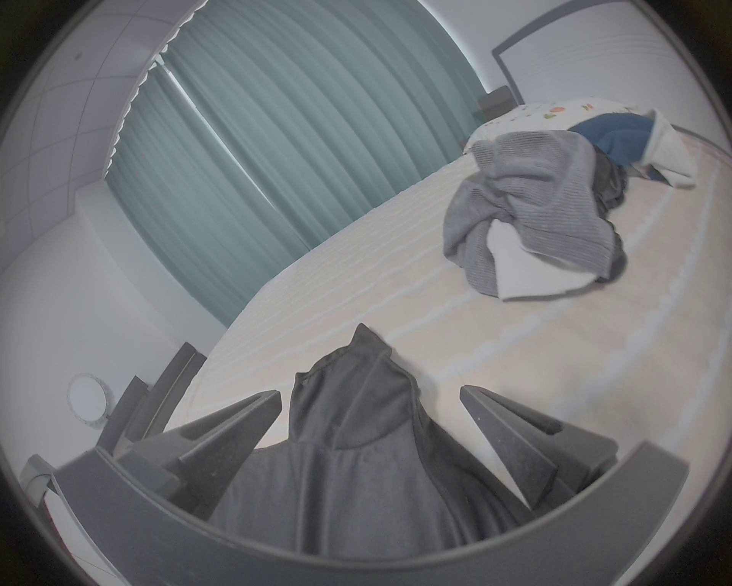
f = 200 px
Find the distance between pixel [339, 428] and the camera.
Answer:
17 centimeters
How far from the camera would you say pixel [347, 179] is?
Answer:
118 centimeters
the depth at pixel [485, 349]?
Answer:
16 centimeters
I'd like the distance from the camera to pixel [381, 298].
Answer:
32 centimeters
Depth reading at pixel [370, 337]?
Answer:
25 centimeters
